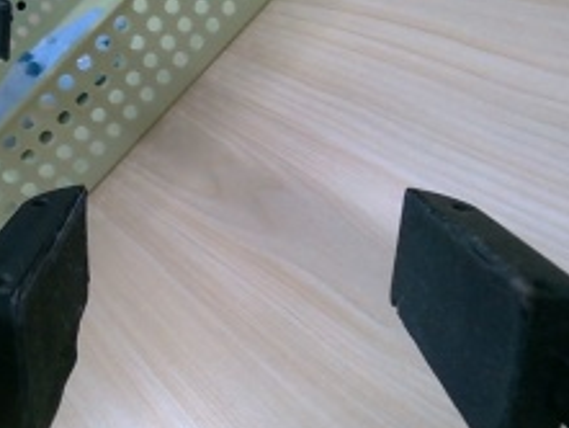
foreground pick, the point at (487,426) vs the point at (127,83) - the point at (487,426)
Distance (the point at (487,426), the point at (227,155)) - 249 millimetres
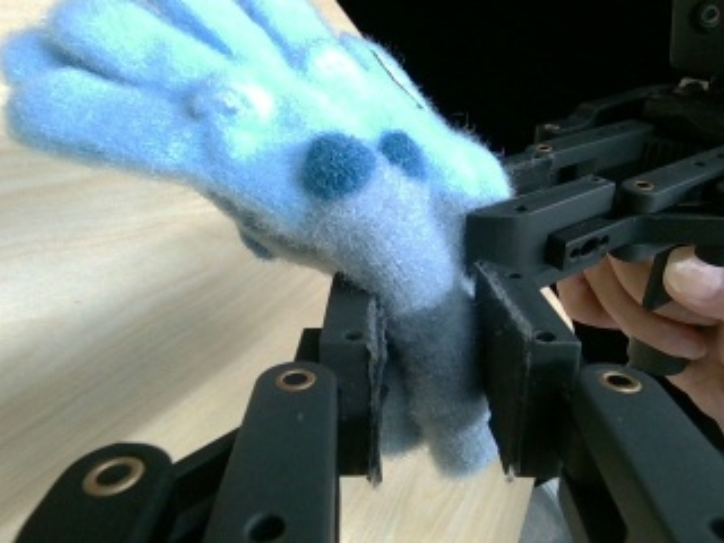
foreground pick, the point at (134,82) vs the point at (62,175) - the point at (134,82)
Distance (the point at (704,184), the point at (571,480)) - 102 millimetres
